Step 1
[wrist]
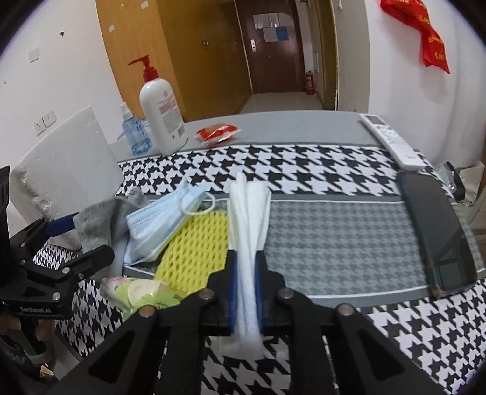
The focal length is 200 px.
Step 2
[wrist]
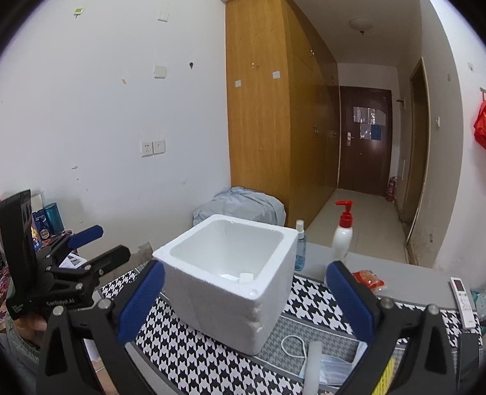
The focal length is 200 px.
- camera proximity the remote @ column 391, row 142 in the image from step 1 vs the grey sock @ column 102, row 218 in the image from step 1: grey sock
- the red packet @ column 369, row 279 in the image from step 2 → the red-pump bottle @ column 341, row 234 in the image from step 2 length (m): 0.15
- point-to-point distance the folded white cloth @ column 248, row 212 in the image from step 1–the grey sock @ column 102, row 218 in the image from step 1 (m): 0.15
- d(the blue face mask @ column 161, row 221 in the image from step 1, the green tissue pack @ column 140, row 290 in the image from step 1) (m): 0.07
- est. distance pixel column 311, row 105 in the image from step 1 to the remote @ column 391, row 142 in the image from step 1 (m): 2.76
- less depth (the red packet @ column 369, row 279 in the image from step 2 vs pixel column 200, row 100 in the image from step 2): red packet @ column 369, row 279 in the image from step 2
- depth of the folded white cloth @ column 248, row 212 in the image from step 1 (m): 0.12
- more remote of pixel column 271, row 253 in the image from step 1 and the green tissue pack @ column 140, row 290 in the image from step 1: pixel column 271, row 253 in the image from step 1
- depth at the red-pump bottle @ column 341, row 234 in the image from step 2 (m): 0.34
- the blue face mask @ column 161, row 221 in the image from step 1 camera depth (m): 0.17
